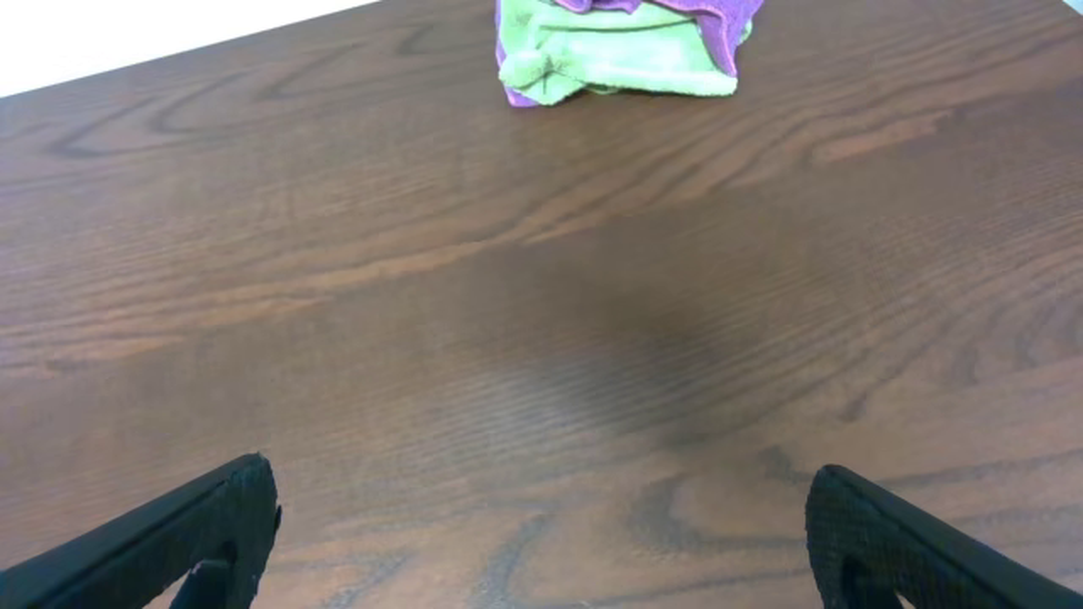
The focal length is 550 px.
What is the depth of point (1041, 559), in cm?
27.0
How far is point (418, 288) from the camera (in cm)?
38.4
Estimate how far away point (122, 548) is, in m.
0.066
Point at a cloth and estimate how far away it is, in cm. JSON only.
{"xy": [603, 51], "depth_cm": 41.2}
